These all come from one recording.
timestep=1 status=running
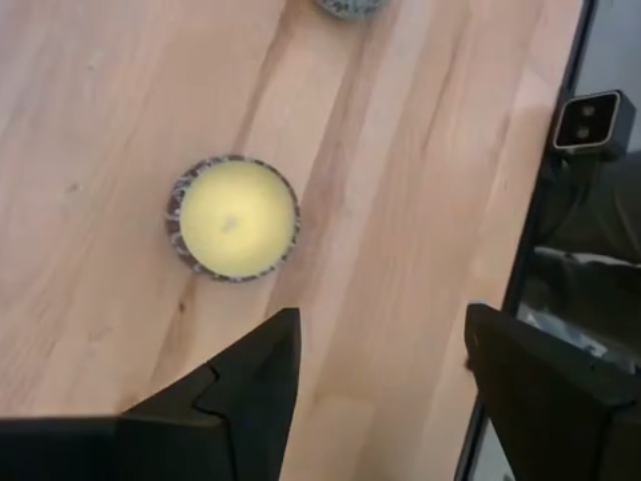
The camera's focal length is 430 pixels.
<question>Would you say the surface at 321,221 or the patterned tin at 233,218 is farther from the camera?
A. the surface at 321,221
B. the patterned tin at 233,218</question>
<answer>A</answer>
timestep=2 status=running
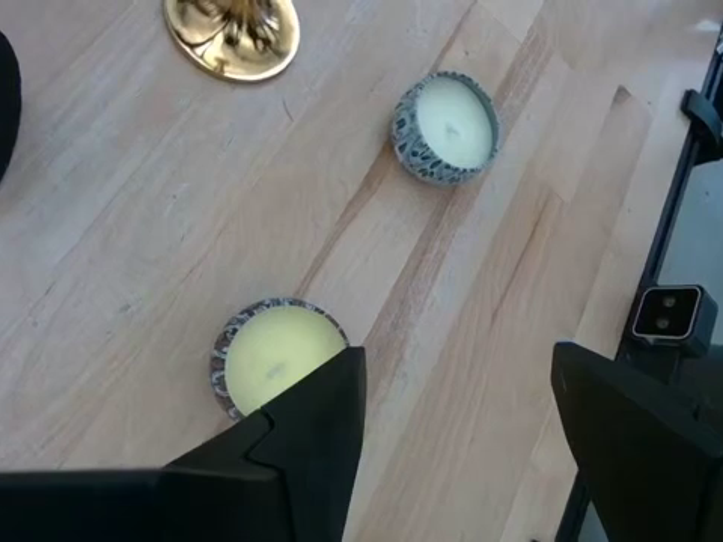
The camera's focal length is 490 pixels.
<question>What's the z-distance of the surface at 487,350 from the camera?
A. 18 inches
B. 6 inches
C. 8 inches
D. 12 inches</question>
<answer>D</answer>
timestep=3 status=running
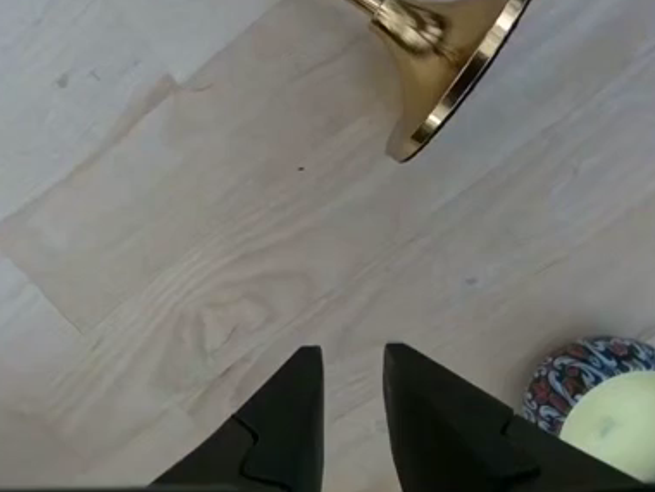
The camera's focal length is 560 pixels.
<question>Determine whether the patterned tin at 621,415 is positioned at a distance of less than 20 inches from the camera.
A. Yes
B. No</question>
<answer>A</answer>
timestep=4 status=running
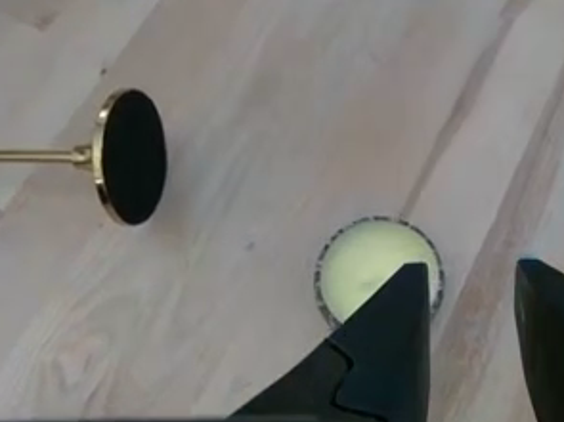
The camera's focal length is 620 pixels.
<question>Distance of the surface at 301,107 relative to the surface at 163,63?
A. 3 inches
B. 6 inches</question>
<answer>A</answer>
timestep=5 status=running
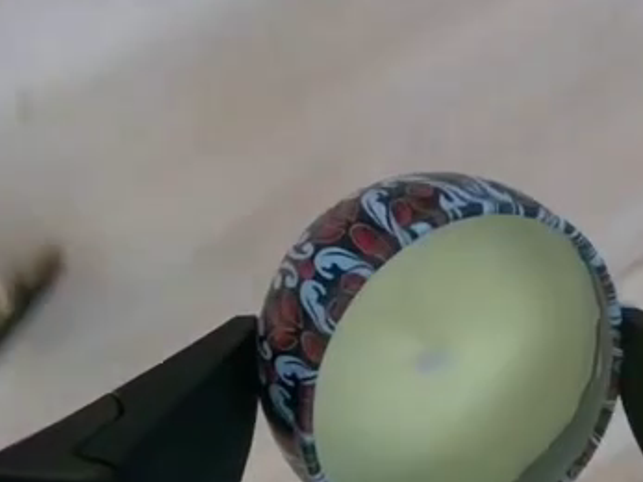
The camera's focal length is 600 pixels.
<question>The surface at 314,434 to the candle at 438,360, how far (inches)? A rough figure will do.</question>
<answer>1 inch.</answer>
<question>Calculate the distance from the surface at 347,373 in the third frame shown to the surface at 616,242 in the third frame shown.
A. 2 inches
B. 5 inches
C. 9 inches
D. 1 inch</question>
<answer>B</answer>
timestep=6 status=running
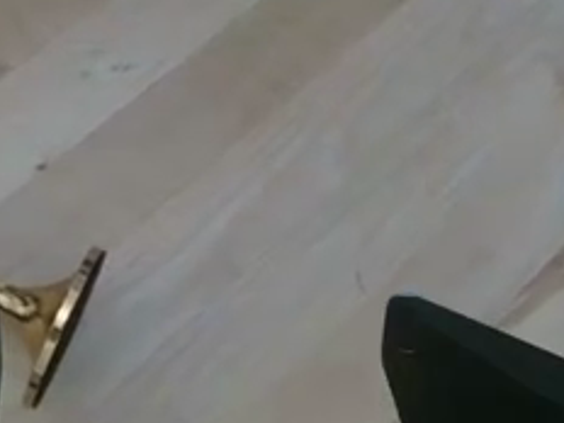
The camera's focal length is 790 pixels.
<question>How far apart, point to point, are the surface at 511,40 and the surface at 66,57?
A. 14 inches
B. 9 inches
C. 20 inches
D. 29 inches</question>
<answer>B</answer>
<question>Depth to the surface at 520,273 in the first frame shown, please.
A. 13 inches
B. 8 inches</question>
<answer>A</answer>
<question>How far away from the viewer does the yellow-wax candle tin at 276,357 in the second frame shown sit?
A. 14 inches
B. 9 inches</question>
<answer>B</answer>
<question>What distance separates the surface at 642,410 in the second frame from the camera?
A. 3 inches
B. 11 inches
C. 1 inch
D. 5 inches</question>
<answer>A</answer>
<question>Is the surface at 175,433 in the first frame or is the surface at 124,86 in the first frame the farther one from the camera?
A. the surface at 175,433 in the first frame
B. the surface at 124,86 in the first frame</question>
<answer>B</answer>
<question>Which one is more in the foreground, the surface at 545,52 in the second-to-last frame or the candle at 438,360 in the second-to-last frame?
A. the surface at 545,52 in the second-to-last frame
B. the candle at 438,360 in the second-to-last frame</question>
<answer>B</answer>
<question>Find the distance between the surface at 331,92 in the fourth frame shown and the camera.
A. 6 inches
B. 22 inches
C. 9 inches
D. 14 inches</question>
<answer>D</answer>
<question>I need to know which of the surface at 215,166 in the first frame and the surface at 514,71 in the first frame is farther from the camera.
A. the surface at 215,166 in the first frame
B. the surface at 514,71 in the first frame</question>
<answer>B</answer>
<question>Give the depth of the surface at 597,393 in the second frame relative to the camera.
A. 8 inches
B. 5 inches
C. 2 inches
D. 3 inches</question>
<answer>D</answer>
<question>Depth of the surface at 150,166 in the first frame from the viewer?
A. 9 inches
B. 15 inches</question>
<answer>A</answer>
